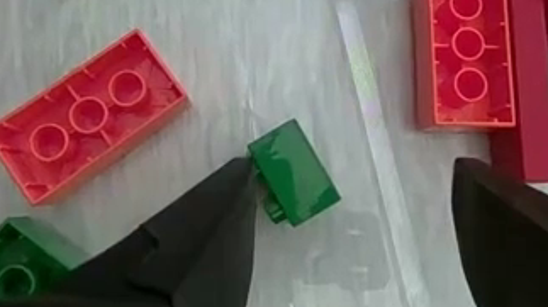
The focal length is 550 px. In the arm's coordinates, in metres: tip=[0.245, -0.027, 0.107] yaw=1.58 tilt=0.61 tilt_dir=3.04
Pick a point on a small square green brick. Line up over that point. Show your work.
Small square green brick: at (292, 172)
Where the gripper would land: (310, 206)
Gap right in the picture ≈ -0.006 m
Gap up in the picture ≈ 0.011 m
Picture right, in the arm's axes = (cos(yaw), sin(yaw)) = (cos(1.58), sin(1.58)) = (-0.009, 1.000)
Picture up, in the arm's axes = (-sin(yaw), cos(yaw)) = (-1.000, -0.009)
Move = gap right * picture right + gap up * picture up = -0.006 * (-0.009, 1.000) + 0.011 * (-1.000, -0.009) = (-0.011, -0.006) m
Goal = tip + move = (0.245, -0.027) + (-0.011, -0.006) = (0.234, -0.033) m
Length of the move = sqrt((-0.011)^2 + (-0.006)^2) = 0.013 m
Lined up to begin with (within 0.02 m)? 0.013 < 0.02, so yes
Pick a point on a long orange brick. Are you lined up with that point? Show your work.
Long orange brick: at (87, 112)
Where the gripper would land: (310, 206)
Gap right in the picture ≈ -0.078 m
Gap up in the picture ≈ 0.033 m
Picture right, in the arm's axes = (cos(yaw), sin(yaw)) = (cos(1.58), sin(1.58)) = (-0.009, 1.000)
Picture up, in the arm's axes = (-sin(yaw), cos(yaw)) = (-1.000, -0.009)
Move = gap right * picture right + gap up * picture up = -0.078 * (-0.009, 1.000) + 0.033 * (-1.000, -0.009) = (-0.032, -0.078) m
Goal = tip + move = (0.245, -0.027) + (-0.032, -0.078) = (0.213, -0.105) m
Length of the move = sqrt((-0.032)^2 + (-0.078)^2) = 0.084 m
Lined up (within 0.02 m)? 0.084 >= 0.02, so no
